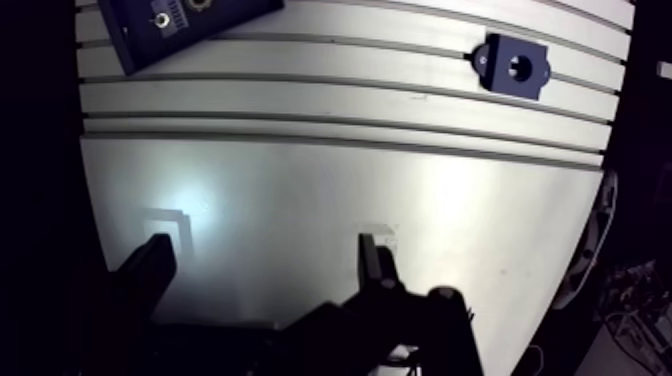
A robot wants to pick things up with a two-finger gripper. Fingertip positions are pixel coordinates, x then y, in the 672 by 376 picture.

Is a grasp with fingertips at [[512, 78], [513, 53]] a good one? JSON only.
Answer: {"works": false, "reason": "too_narrow"}

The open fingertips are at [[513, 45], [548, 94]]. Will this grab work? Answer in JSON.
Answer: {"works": false, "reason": "finger_hits_object"}

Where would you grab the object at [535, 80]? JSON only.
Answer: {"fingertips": [[508, 99], [518, 33]]}

